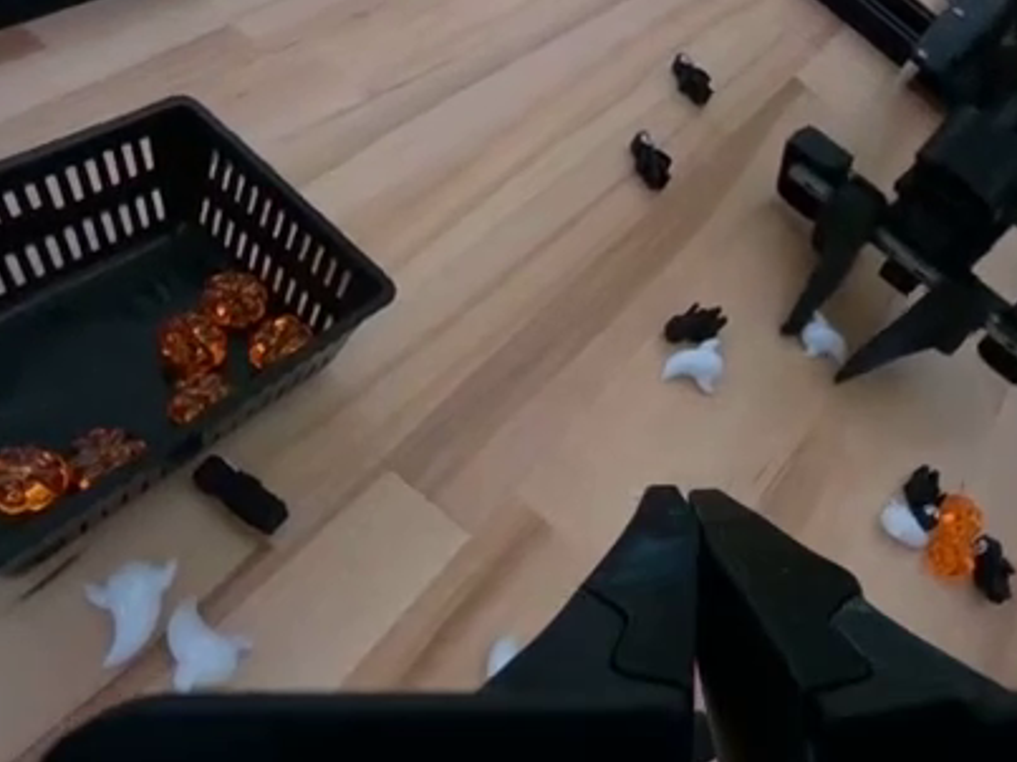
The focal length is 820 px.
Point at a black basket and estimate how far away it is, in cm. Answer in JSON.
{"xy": [56, 248], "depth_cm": 28.9}
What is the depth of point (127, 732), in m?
0.03
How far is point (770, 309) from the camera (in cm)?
44.6
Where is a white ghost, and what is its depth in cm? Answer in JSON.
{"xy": [135, 586], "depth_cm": 25.5}
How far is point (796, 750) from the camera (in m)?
0.06
